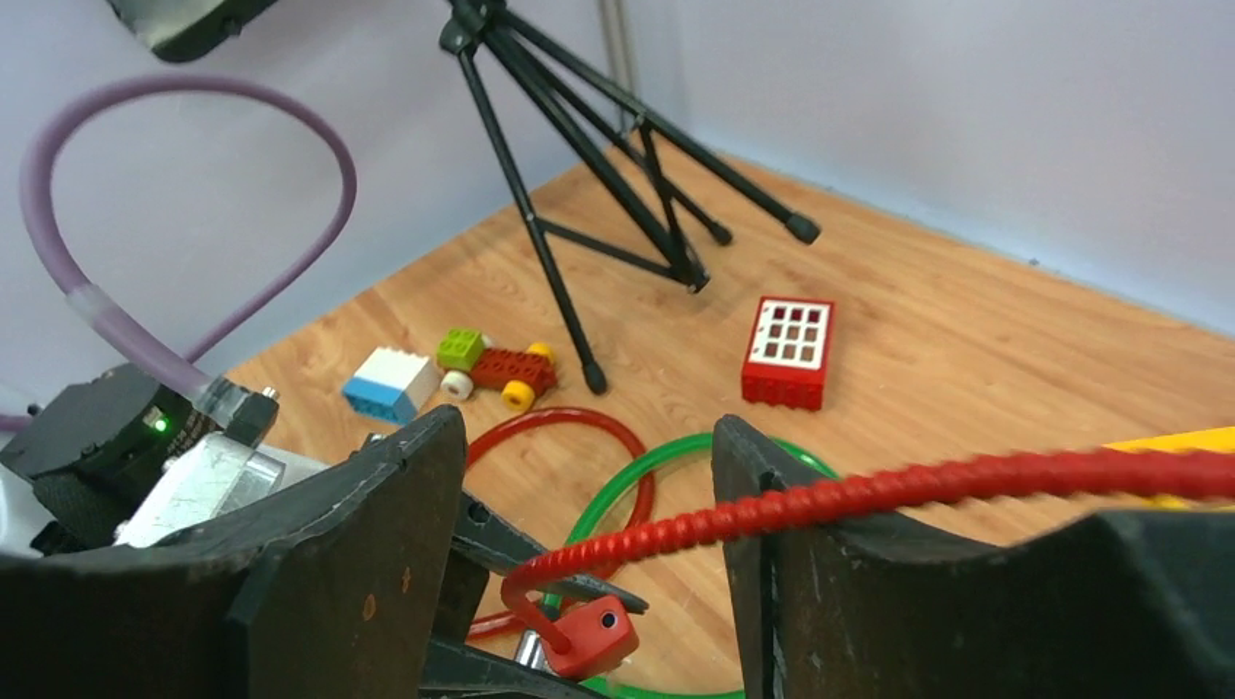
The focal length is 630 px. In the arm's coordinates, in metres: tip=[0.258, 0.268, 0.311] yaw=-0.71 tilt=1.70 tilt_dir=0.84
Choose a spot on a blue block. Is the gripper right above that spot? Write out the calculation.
Blue block: pixel (379, 401)
Spot straight below the gripper: below the image
Gap right in the image ≈ -0.248 m
Gap up in the image ≈ 0.270 m
Image right, in the arm's axes = (cos(yaw), sin(yaw)) = (cos(-0.71), sin(-0.71)) = (0.758, -0.652)
Image up, in the arm's axes = (-sin(yaw), cos(yaw)) = (0.652, 0.758)
Move = gap right × image right + gap up × image up = -0.248 × (0.758, -0.652) + 0.270 × (0.652, 0.758) = (-0.012, 0.366) m
Goal = tip + move = (0.258, 0.268) + (-0.012, 0.366) = (0.246, 0.634) m
Length of the move = √((-0.012)² + 0.366²) = 0.366 m
Lined up (within 0.02 m)? 0.366 ≥ 0.02, so no
